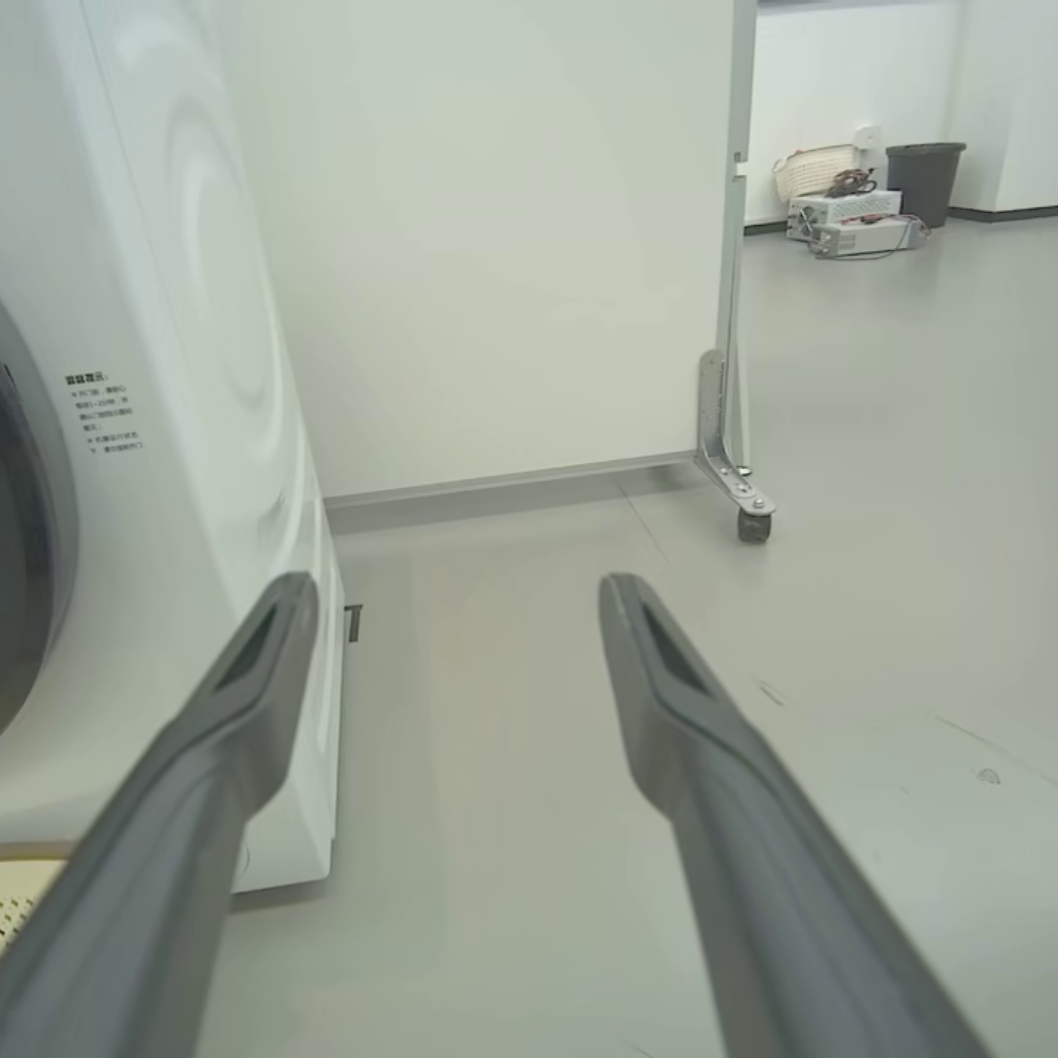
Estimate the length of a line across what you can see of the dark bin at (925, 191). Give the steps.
Physical span ≈ 25.3 cm
Edges: (925, 143), (925, 224)
Span in pixels = 224 − 143 = 81 px
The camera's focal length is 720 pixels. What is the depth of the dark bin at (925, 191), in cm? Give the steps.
Distance from the camera = focal length × physical span ÷ span in pixels = 720 × 25.3 ÷ 81 = 224.9 cm
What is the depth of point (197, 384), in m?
0.416
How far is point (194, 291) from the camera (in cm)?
44.1
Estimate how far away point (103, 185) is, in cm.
32.5
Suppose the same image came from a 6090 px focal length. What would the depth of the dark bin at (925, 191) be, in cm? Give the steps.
Distance from the camera = focal length × physical span ÷ span in pixels = 6090 × 25.3 ÷ 81 = 1902.2 cm
